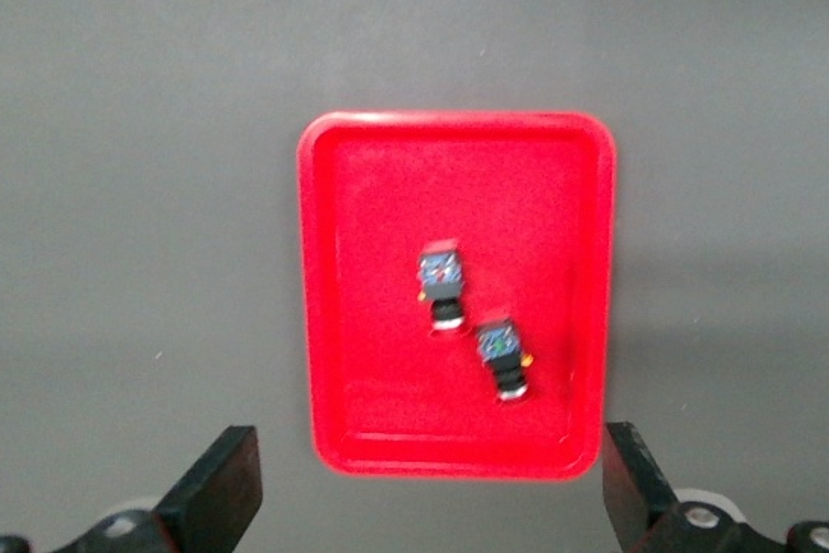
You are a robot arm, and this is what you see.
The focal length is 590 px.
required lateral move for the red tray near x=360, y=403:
left
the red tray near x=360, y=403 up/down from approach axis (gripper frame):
5 in down
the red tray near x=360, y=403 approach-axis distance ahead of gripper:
15 in
